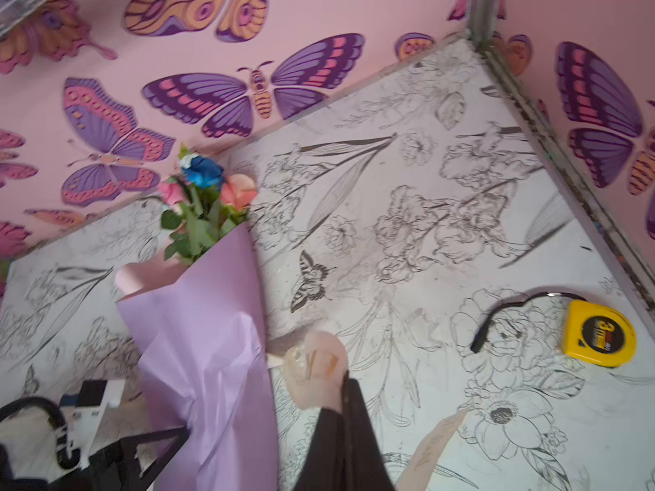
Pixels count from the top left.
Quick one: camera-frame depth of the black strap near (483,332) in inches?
About 13 in
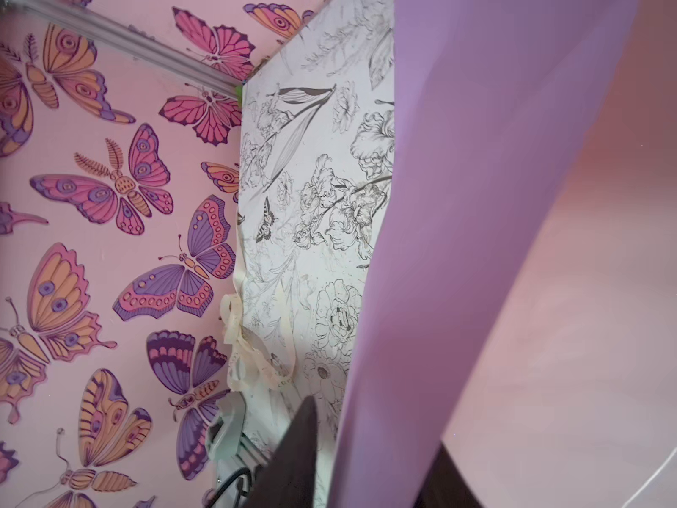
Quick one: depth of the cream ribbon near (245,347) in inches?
About 22 in
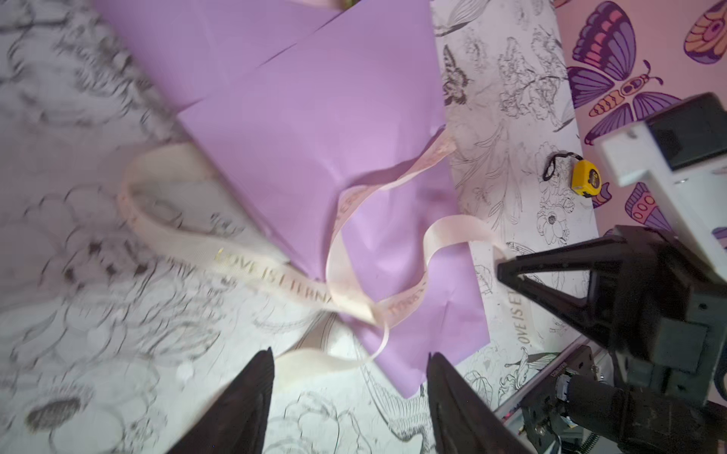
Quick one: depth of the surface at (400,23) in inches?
About 10 in
